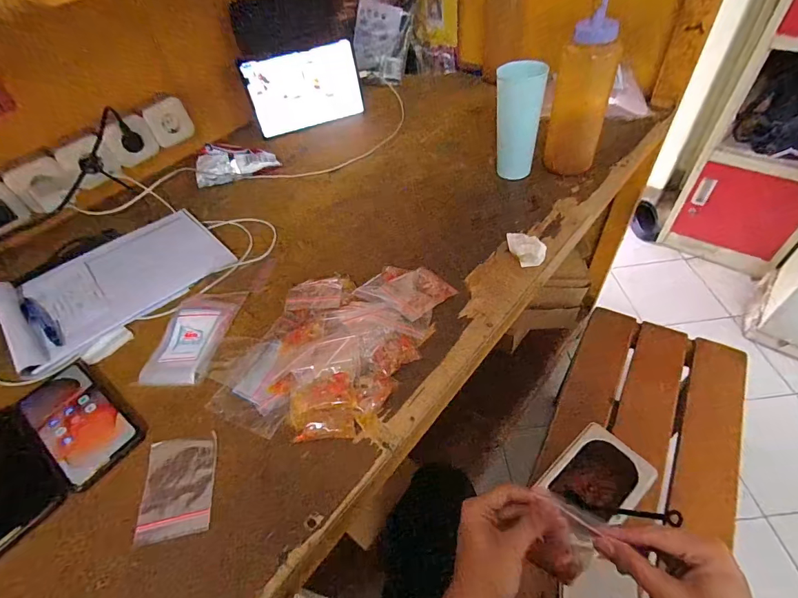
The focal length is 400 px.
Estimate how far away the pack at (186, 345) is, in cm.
52.7
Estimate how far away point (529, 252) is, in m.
0.560
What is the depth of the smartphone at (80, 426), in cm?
45.8
